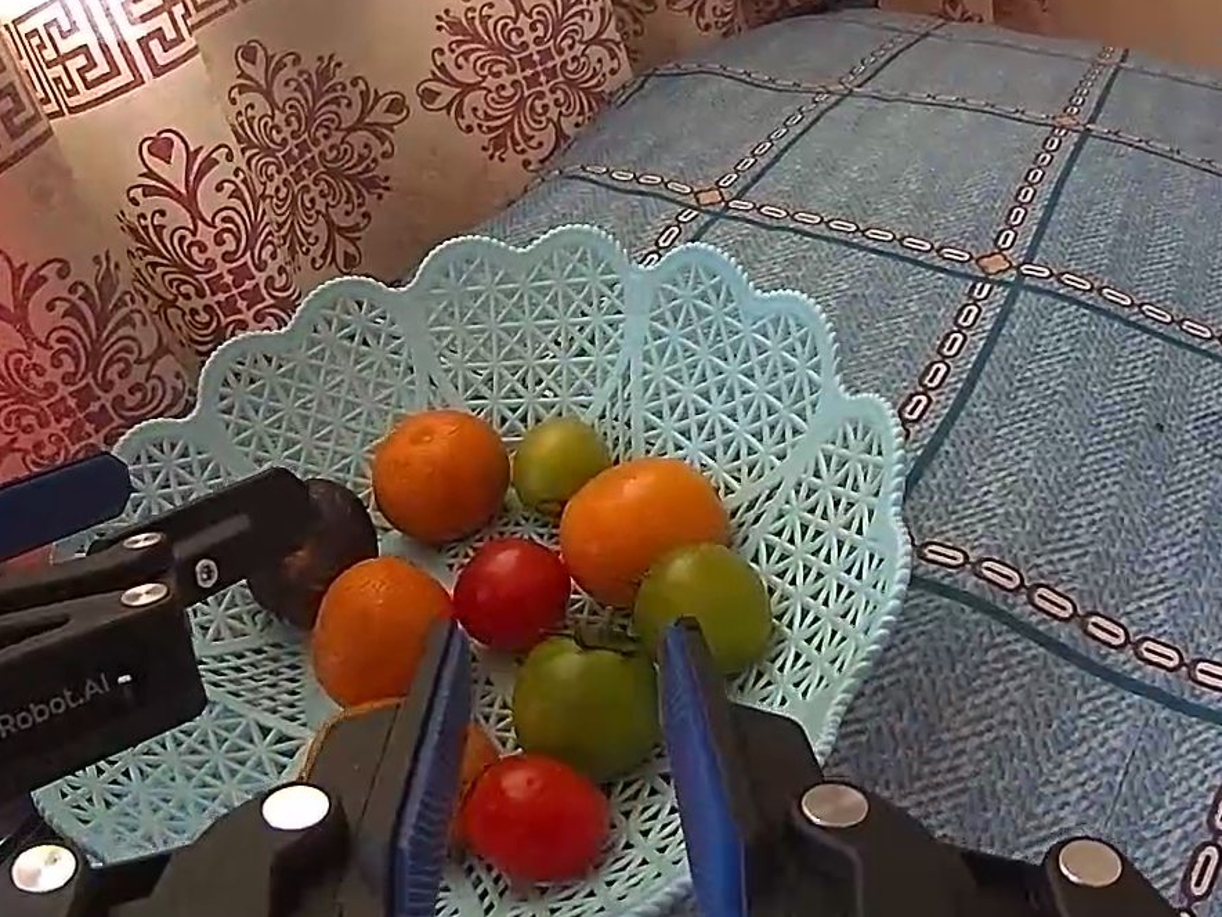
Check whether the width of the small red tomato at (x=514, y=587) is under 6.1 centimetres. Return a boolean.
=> true
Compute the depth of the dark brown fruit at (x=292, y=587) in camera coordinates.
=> 22.5 centimetres
